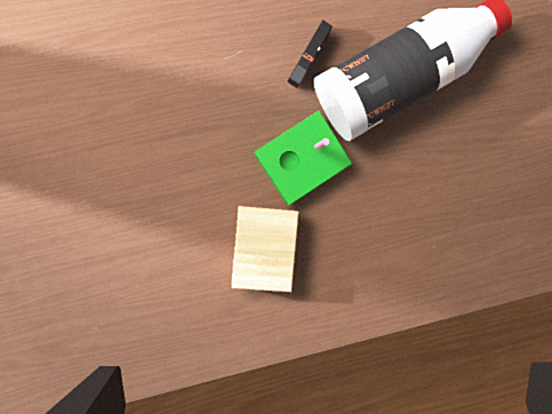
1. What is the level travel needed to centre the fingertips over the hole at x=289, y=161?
~8.0 centimeters
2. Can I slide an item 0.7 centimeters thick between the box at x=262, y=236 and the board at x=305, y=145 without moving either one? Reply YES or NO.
NO
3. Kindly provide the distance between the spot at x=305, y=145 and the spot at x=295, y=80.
~5.1 centimeters
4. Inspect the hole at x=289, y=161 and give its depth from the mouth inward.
~0.8 centimeters
